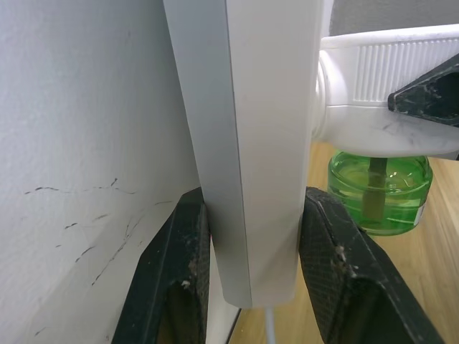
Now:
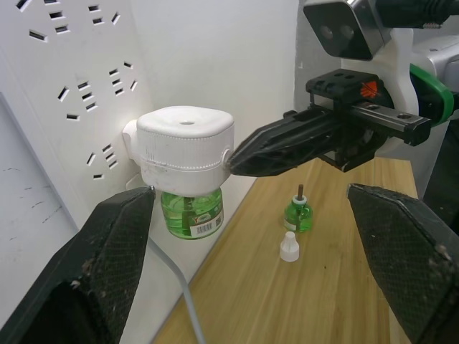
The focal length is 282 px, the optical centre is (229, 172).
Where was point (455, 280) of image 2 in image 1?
on the gripper
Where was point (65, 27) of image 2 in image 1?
out of view
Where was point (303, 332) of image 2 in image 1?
out of view
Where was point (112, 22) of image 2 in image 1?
out of view
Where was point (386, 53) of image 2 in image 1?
out of view
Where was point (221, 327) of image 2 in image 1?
out of view
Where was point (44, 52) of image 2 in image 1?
out of view
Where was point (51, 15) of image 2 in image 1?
out of view
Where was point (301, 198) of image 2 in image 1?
hidden
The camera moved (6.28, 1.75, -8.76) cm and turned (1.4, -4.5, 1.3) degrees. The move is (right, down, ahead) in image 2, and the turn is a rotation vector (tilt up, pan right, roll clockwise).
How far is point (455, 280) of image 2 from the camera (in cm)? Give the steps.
Match in image 1: it moves with the camera, so can't triangulate
Estimated depth: about 5.6 cm
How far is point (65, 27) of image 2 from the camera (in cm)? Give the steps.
Match in image 1: out of view, so can't triangulate
Estimated depth: about 14.3 cm
